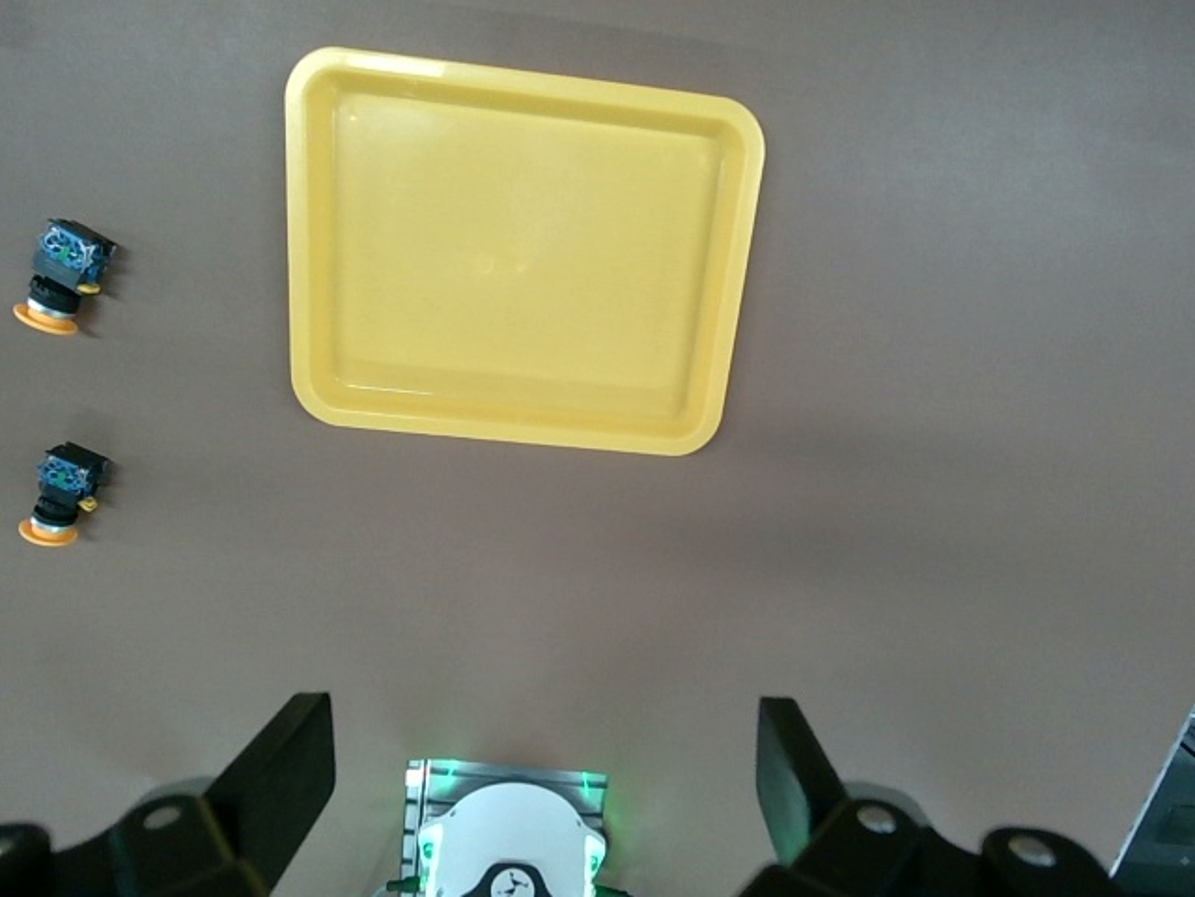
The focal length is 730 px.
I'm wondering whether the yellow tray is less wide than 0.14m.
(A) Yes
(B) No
B
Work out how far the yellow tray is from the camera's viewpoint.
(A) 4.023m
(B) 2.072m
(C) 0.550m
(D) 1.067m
C
